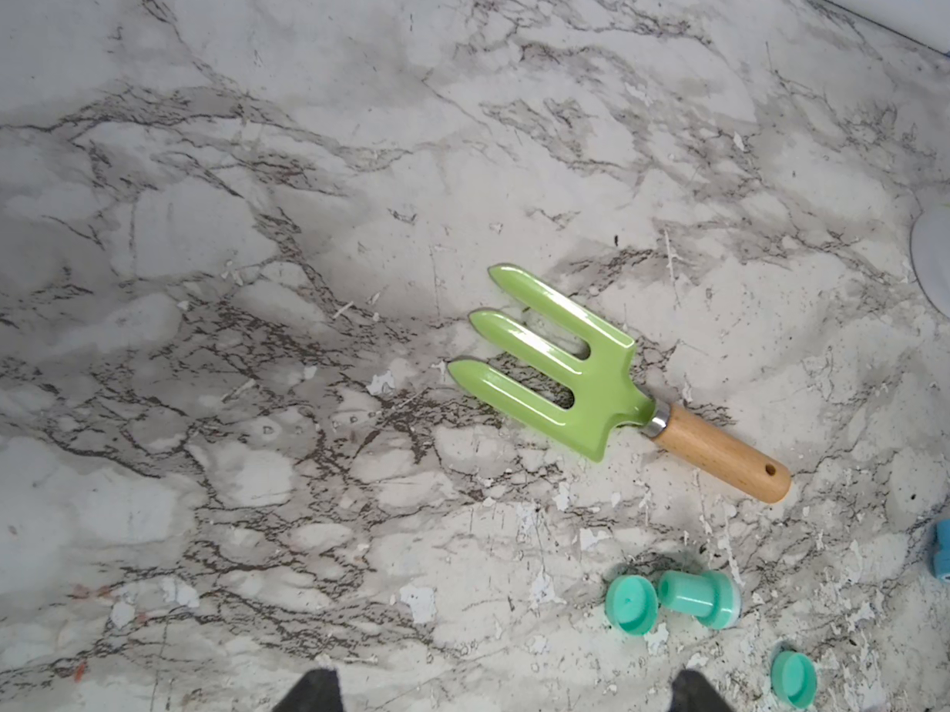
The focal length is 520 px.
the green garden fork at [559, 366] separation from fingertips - 18.1 cm
